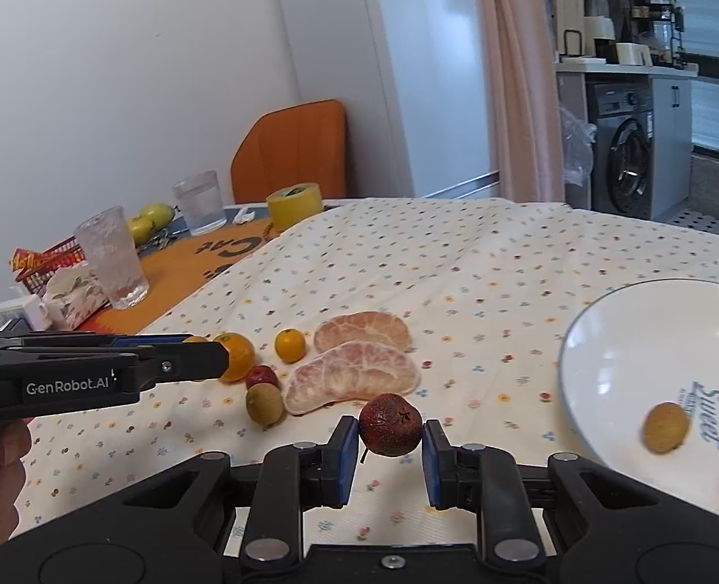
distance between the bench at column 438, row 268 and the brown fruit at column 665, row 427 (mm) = 264
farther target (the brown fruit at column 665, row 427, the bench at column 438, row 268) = bench
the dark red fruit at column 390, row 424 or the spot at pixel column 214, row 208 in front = dark red fruit at column 390, row 424
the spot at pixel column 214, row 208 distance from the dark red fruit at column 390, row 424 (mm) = 665
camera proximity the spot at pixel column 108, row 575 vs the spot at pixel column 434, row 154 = spot at pixel column 108, row 575
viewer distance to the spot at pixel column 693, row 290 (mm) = 229
